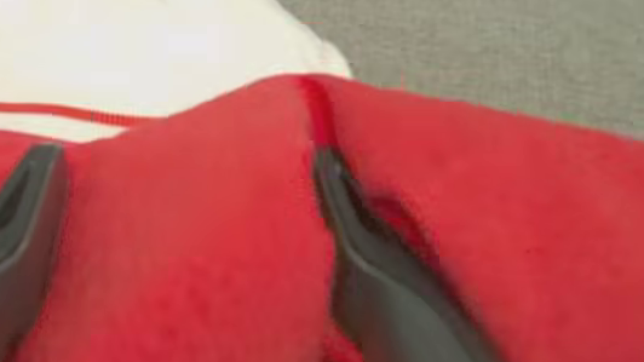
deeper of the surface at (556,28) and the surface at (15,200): The surface at (556,28)
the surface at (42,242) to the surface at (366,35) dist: 148 millimeters
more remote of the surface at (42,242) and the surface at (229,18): The surface at (229,18)
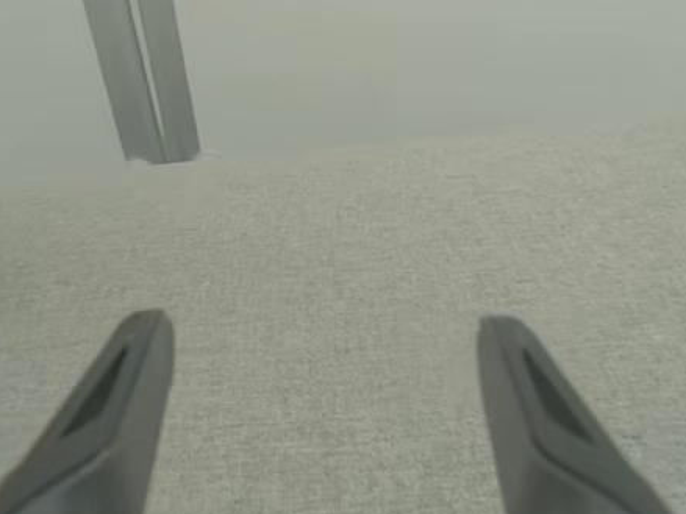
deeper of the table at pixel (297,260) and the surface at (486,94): The surface at (486,94)
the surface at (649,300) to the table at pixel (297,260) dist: 134 millimeters
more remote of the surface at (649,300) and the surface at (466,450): The surface at (649,300)
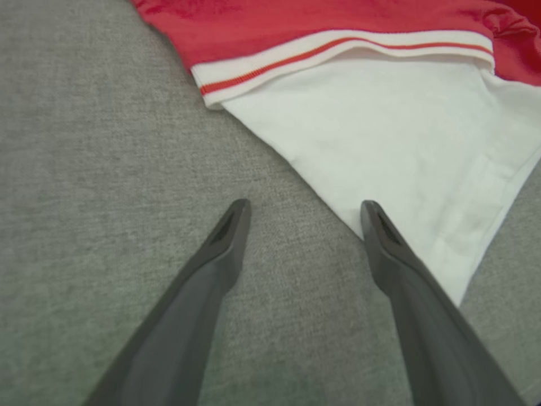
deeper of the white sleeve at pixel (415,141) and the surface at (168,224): The white sleeve at pixel (415,141)
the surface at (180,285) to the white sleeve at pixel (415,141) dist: 116 millimeters
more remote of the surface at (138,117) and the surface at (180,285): The surface at (138,117)
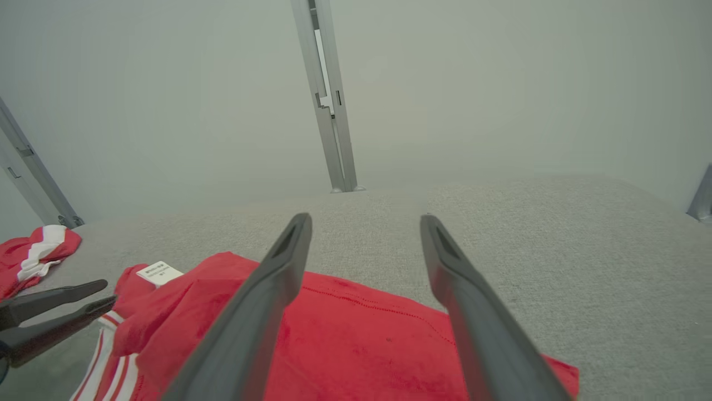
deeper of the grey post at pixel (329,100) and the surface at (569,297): The grey post at pixel (329,100)
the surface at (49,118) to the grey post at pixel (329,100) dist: 864 millimeters
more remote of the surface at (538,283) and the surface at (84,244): The surface at (84,244)
